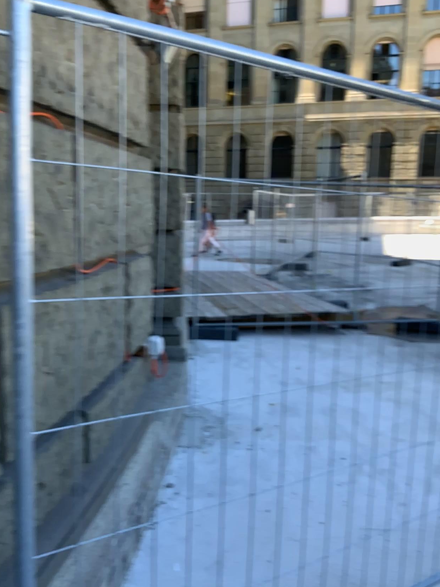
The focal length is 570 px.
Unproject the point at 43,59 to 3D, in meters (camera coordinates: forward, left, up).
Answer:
(1.73, 0.53, 0.70)

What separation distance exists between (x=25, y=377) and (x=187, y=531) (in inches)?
78.5

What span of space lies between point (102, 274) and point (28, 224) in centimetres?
119

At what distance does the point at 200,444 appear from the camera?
3921 mm

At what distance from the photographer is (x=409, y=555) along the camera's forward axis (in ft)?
9.16

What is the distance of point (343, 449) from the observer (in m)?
3.93

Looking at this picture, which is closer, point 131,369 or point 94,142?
point 94,142

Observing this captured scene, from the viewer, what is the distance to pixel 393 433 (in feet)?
13.8

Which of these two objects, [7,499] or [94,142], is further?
[94,142]

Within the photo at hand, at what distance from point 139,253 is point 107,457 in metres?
1.02

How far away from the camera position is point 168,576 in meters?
2.55

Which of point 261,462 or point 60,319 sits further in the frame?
point 261,462

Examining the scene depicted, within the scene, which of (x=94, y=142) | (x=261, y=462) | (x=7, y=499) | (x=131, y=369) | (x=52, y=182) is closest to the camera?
(x=7, y=499)

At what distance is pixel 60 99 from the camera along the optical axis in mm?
1857

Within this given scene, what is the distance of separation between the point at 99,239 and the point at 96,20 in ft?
3.92

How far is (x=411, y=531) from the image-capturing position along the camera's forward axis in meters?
2.98

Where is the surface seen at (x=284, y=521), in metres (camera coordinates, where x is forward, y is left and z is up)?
(3.06, -0.35, -1.23)

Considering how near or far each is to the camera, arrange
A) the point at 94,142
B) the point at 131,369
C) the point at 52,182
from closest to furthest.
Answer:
the point at 52,182 < the point at 94,142 < the point at 131,369

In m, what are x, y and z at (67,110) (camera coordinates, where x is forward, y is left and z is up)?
(1.93, 0.51, 0.62)

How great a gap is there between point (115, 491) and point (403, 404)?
3.00 metres

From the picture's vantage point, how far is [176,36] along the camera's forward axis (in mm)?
1326

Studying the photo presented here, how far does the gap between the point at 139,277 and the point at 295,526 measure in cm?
155

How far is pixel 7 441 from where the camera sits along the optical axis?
1.59 m
